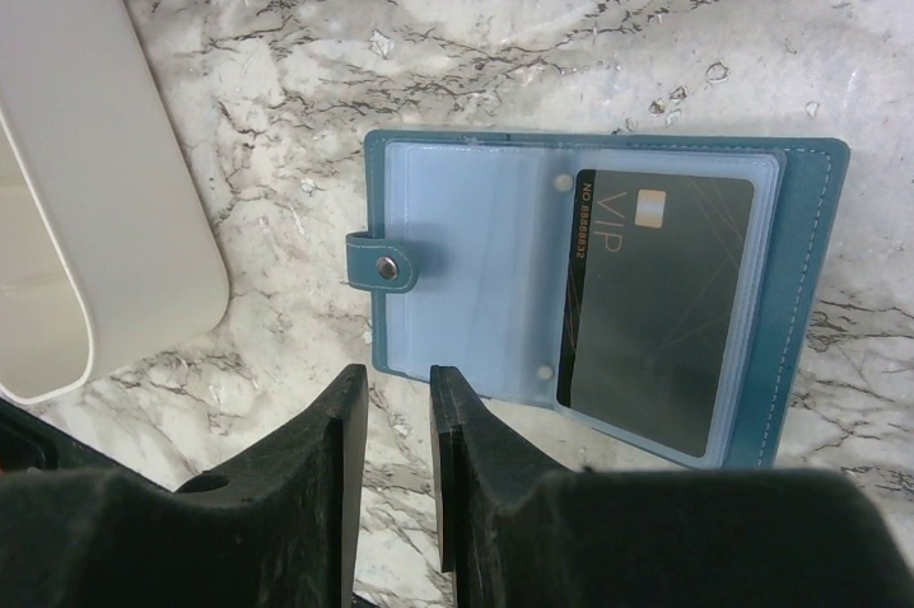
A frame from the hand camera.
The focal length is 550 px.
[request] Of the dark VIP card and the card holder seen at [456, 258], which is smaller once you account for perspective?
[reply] The dark VIP card
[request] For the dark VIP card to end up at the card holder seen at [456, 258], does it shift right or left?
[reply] Left
